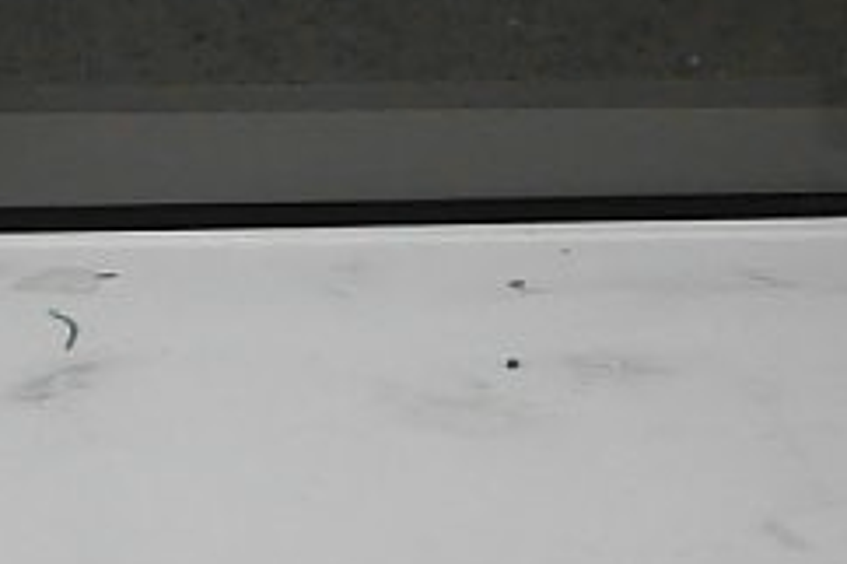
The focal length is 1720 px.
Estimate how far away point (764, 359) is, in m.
0.548
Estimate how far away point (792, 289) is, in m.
0.598
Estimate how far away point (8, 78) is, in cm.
62.9
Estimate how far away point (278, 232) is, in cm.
65.7
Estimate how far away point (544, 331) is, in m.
0.573
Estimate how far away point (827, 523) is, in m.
0.456
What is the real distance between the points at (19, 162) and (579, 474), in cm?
28.3
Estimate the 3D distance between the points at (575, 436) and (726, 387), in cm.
5.6
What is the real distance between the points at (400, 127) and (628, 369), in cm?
16.4
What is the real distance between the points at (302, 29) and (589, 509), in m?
0.241
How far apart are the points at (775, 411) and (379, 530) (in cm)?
13.3
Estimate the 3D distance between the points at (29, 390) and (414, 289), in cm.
14.6
